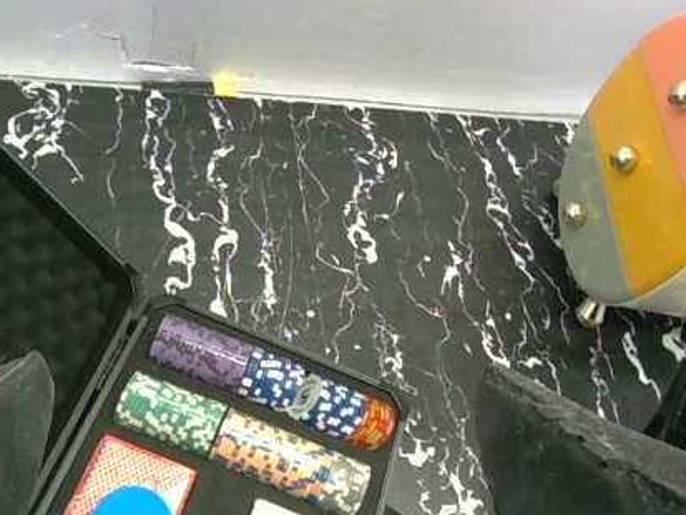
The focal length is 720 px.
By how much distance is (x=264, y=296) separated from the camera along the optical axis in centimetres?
61.3

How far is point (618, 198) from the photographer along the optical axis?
64.3 cm

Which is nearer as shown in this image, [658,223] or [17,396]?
[17,396]

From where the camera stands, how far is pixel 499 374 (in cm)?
13.7

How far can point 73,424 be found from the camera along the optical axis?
0.450m

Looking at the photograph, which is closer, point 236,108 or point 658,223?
point 658,223

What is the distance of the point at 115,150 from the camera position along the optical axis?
655 mm

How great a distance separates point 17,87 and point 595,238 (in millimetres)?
554

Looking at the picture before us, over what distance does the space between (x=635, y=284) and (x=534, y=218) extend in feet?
0.561

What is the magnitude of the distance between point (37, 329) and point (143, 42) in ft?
1.149

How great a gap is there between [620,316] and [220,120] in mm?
433

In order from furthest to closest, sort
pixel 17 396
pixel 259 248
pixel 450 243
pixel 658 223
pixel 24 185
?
pixel 450 243, pixel 259 248, pixel 658 223, pixel 24 185, pixel 17 396

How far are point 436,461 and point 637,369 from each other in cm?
23.3

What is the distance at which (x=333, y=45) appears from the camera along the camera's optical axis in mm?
746

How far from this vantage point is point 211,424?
0.463m

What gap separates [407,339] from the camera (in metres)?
0.631

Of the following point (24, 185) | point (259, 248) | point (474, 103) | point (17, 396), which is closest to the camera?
point (17, 396)

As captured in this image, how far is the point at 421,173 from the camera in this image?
2.463 ft

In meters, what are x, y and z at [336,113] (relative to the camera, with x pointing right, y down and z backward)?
(-0.009, -0.150, -0.765)

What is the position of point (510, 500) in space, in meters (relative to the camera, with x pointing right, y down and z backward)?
(0.029, 0.042, -0.127)

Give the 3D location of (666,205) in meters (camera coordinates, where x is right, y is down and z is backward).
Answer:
(0.249, -0.040, -0.585)

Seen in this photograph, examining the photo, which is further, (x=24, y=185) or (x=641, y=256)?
(x=641, y=256)

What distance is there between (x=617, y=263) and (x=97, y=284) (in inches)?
16.82
